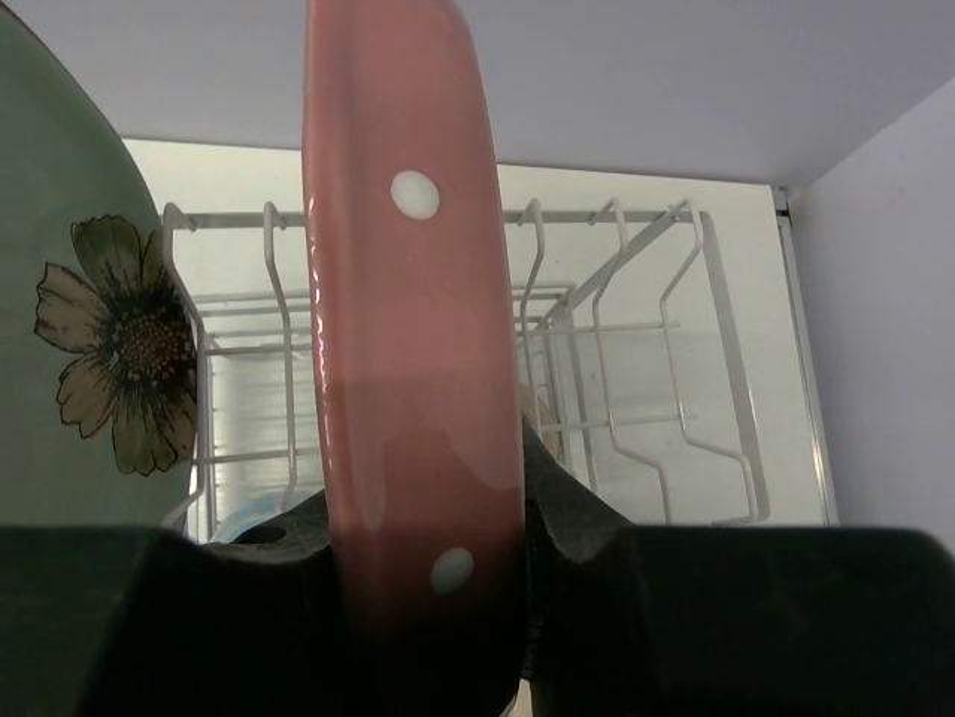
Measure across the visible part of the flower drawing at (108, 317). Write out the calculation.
Real size ≈ 9.5 cm
Edge pixels: (81, 223), (154, 470)
Size in pixels = sqrt((154 - 81)^2 + (470 - 223)^2) = 258 px
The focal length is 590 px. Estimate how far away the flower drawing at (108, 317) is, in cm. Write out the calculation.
Distance = focal length * real size / size in pixels = 590 * 9.5 / 258 = 21.7 cm
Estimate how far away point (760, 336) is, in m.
0.564
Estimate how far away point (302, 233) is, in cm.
50.2
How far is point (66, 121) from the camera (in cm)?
19.0
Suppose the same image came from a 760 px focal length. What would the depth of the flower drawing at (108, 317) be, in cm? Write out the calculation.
Distance = focal length * real size / size in pixels = 760 * 9.5 / 258 = 28.0 cm
